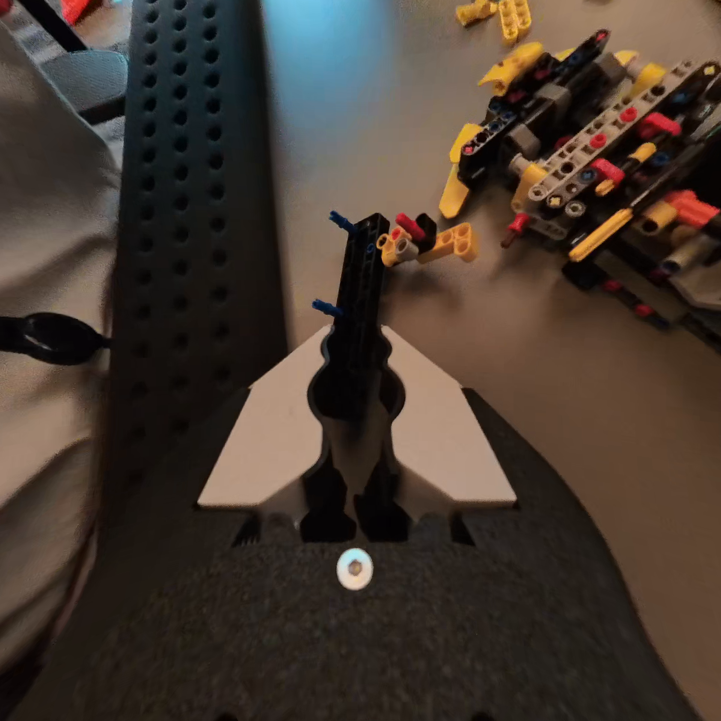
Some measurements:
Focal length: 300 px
Operator: In terms of depth, which comes first from the camera: pixel column 419, row 483 or the black beam at column 361, row 280?
Robot: pixel column 419, row 483
Operator: Quick one: depth of the worktop at column 541, row 376 (centimetres)?
Robot: 13.7
Operator: Depth to pixel column 148, row 392, please. [centimetres]
Robot: 15.3
Operator: Estimate depth: pixel column 49, row 376. [centimetres]
Robot: 17.0
